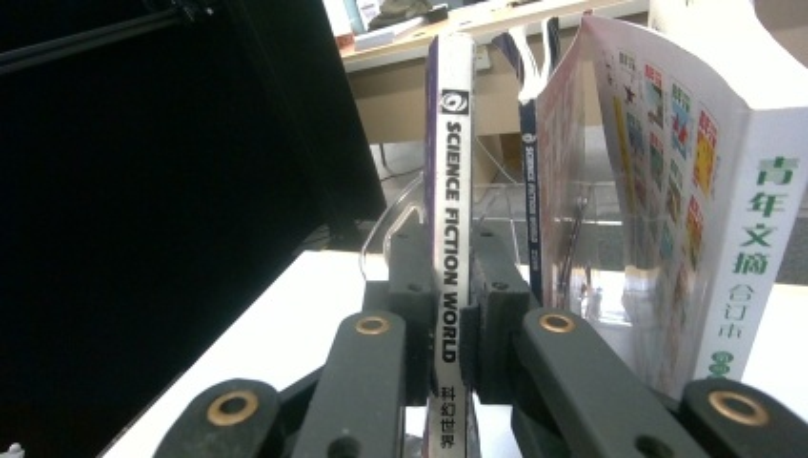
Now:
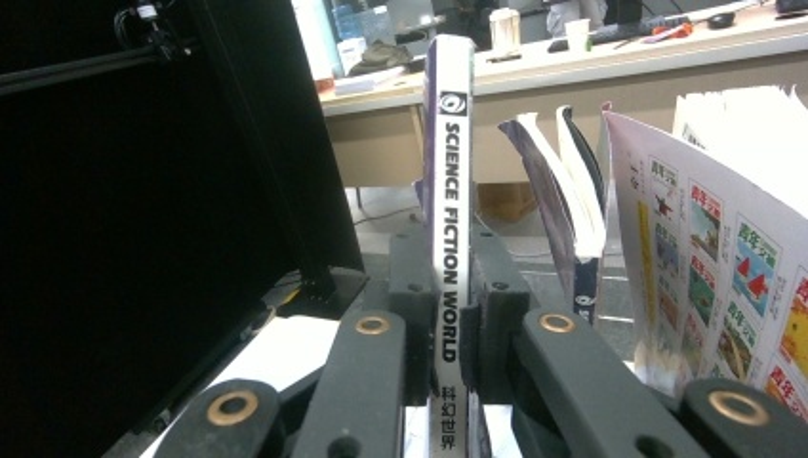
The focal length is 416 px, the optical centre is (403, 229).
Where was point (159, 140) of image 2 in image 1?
[189, 101]
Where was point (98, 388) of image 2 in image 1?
[153, 331]
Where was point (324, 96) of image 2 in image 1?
[345, 53]
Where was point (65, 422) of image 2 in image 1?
[129, 359]
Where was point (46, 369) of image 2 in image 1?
[108, 313]
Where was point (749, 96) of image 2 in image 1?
out of view
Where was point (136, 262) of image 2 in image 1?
[176, 218]
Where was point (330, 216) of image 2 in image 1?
[355, 171]
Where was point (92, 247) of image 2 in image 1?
[137, 203]
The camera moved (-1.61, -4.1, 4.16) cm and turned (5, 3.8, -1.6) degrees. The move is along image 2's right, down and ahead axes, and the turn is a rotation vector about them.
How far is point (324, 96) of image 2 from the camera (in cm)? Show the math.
In image 1: (345, 53)
Lens distortion: small
Without the rotation = (345, 53) rotated by (-5, -3.8, 1.6) degrees = (323, 91)
Disparity in y = 91 - 96 = -5 px, too small to triangulate
Depth by eye ≈ 183.6 cm
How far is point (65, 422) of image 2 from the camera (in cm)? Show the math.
In image 1: (129, 359)
Lens distortion: small
Without the rotation = (129, 359) rotated by (-5, -3.8, 1.6) degrees = (73, 399)
Disparity in y = 399 - 422 = -23 px
Pixels from centre = 399 - 229 = 170 px
Depth = (focal length × move down - pixels from centre × move ahead) / disparity = (416 × (-4.1) - 170 × 4.16) / (-23) = (-1705.6 - 707.2) / (-23) = -2412.8 / (-23) = 104.9 cm
